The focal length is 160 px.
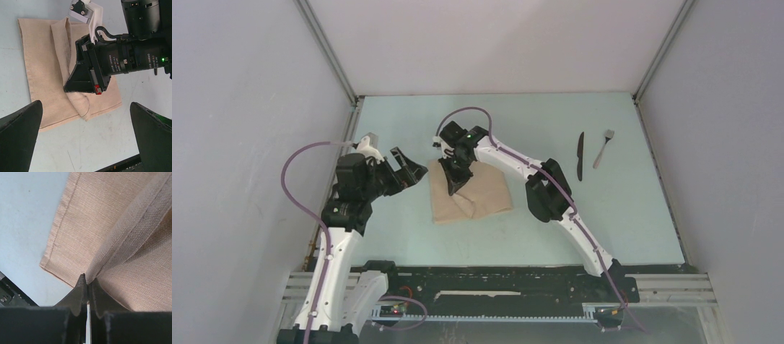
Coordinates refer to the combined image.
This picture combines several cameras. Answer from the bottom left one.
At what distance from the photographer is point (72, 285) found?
226 mm

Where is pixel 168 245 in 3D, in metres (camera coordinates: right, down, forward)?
(0.064, -0.010, 0.118)

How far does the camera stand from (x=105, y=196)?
5.22 inches

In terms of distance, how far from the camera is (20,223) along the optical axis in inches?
8.26

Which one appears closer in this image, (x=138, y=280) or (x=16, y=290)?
(x=138, y=280)

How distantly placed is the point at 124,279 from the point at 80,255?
2.35 inches

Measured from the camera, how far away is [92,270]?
0.130 m

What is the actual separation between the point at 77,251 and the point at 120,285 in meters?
0.063

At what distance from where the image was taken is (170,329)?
0.030m

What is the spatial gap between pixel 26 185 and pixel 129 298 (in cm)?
17.1

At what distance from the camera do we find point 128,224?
3.79 inches

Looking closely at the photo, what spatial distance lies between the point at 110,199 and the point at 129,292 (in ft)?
0.332

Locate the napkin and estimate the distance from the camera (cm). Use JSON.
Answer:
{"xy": [137, 218], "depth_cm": 9.2}

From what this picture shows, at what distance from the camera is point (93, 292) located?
0.314ft

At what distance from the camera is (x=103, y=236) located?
0.156 meters

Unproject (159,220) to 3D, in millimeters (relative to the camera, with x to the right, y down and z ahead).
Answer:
(45, -23, 93)

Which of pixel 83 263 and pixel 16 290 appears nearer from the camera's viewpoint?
pixel 83 263

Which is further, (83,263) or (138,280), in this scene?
(83,263)
